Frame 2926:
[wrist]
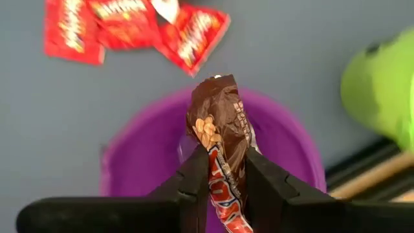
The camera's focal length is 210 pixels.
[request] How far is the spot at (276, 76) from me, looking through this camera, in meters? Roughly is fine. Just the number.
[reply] 0.27
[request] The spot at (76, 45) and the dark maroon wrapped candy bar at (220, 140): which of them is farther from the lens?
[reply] spot at (76, 45)
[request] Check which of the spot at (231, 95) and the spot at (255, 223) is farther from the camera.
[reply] spot at (231, 95)
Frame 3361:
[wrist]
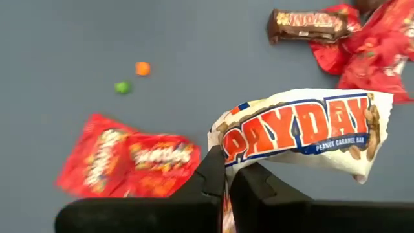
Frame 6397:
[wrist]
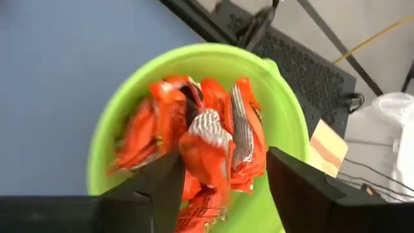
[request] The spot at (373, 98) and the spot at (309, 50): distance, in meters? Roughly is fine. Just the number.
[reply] 1.54
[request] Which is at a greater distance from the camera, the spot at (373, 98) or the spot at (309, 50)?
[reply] spot at (373, 98)
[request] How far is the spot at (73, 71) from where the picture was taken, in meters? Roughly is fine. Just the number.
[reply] 0.19
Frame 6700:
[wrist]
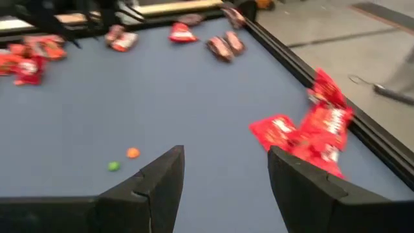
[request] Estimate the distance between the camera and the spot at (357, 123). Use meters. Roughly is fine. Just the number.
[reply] 0.34
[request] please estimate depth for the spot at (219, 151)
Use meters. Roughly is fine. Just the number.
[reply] 0.32
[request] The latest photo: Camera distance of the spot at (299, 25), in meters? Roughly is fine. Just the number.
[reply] 2.61
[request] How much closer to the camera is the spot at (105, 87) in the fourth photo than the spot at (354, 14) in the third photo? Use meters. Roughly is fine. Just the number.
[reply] 1.25
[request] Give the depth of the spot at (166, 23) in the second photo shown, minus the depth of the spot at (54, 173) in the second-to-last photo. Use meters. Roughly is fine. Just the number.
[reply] 0.07
